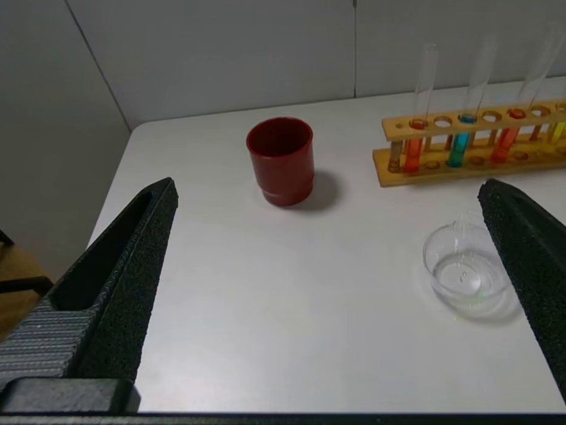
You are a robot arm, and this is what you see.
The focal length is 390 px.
[request] How far from the opaque dark red cup at 279,137 is the emptied test tube at 556,33? Reply in plain English.
[reply] The distance separating the emptied test tube at 556,33 and the opaque dark red cup at 279,137 is roughly 47.3 cm.
[request] Looking at the opaque dark red cup, how wide is it? Reply in plain English.
[reply] The width across the opaque dark red cup works out to 7.2 cm.
[request] What is the depth value of the emptied test tube at 556,33? Reply in plain English.
[reply] The distance between the lens and the emptied test tube at 556,33 is 60.8 cm.
[request] How long is the opaque dark red cup at its longest point? Reply in plain English.
[reply] Judging from the image, the opaque dark red cup is about 11.1 cm long.
[request] Please report the distance between the lens and the opaque dark red cup. Reply in plain English.
[reply] In this image, the depth of the opaque dark red cup is roughly 51.8 cm.
